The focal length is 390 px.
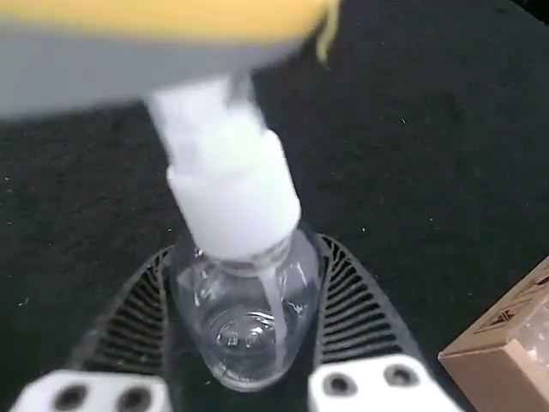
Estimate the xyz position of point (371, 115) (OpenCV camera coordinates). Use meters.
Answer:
(0.070, -0.058, 0.267)

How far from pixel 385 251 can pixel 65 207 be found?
0.584 feet

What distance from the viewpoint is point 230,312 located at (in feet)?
0.361

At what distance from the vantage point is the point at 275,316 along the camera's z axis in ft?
0.366

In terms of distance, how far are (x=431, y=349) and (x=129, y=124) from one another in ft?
0.697

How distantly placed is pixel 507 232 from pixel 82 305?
244 mm

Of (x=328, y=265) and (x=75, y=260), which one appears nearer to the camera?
(x=328, y=265)

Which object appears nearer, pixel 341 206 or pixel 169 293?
pixel 169 293

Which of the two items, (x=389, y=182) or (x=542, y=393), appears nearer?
(x=542, y=393)

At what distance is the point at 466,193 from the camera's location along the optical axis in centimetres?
24.9

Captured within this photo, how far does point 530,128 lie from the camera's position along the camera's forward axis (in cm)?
28.1

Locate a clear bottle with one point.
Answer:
(244, 318)

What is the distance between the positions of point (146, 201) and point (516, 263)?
219 mm

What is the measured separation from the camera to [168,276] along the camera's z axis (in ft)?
0.380

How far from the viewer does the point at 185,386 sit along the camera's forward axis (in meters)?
0.180

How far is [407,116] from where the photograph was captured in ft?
0.888

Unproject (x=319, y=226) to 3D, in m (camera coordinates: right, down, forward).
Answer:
(0.029, 0.015, 0.225)

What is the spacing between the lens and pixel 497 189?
0.832 ft
